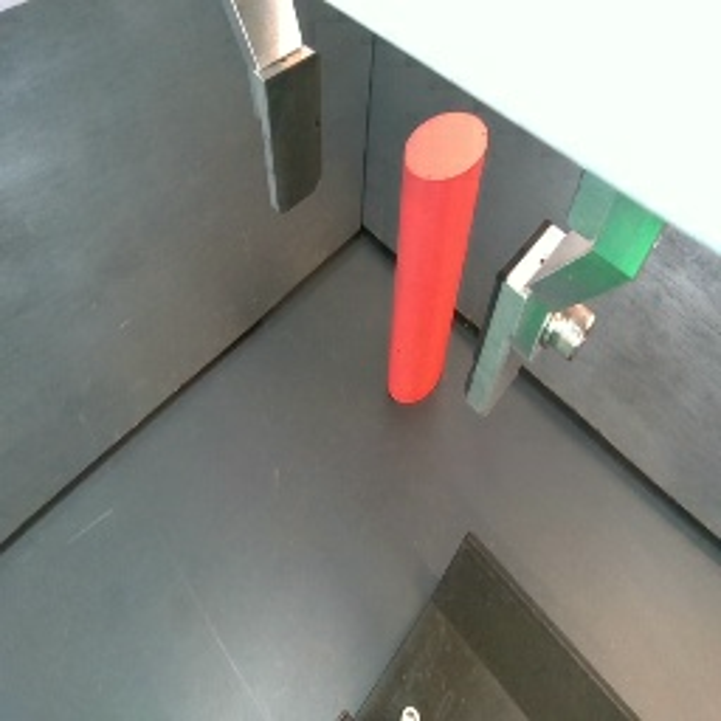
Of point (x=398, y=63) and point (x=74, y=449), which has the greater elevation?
Point (x=398, y=63).
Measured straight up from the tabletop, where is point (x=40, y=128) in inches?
Around 4.9 in.
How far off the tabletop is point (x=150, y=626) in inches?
Around 0.0 in.
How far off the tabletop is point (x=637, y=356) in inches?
Around 1.7 in.
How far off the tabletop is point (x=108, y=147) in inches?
Around 4.2 in.
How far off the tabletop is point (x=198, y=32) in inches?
Around 5.1 in.
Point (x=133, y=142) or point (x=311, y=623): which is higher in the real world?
Point (x=133, y=142).
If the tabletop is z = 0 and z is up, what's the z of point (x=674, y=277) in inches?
Around 2.9 in.
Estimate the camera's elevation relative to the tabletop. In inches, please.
Around 11.1 in.
